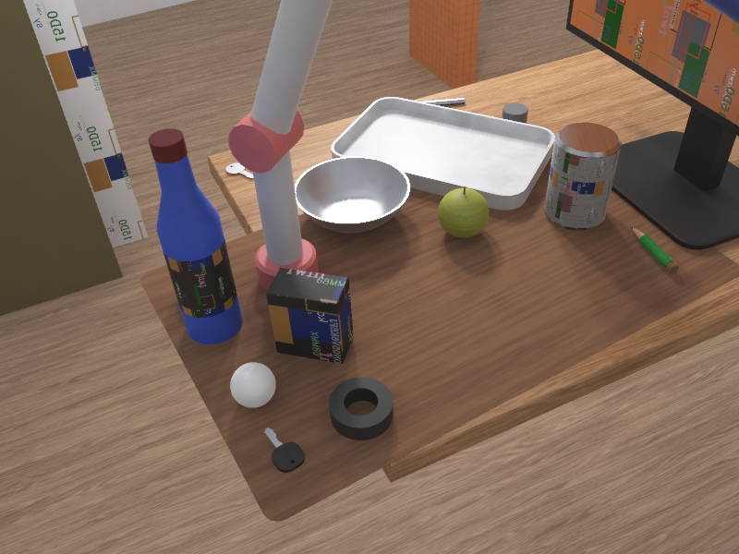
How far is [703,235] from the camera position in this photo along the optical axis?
0.84m

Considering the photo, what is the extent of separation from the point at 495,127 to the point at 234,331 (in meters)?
0.51

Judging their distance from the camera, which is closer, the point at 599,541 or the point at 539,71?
the point at 539,71

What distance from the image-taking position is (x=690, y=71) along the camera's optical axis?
85.2 cm

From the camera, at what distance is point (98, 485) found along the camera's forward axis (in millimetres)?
1661

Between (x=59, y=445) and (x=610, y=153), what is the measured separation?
1.50 meters

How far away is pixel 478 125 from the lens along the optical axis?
1053mm

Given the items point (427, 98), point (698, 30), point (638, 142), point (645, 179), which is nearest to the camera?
point (698, 30)

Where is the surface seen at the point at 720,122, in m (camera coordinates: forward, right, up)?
(0.834, 0.407, 0.180)

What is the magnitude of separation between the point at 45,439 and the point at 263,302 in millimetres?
1238

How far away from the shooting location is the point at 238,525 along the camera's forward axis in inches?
61.82

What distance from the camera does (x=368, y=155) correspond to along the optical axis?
1010mm

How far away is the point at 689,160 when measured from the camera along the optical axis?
0.91 m

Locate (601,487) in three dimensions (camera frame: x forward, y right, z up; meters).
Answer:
(1.605, 0.520, -0.470)

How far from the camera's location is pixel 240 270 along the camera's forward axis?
33.13 inches

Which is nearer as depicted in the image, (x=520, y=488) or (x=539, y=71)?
(x=539, y=71)

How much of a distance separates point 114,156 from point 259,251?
4.921 feet
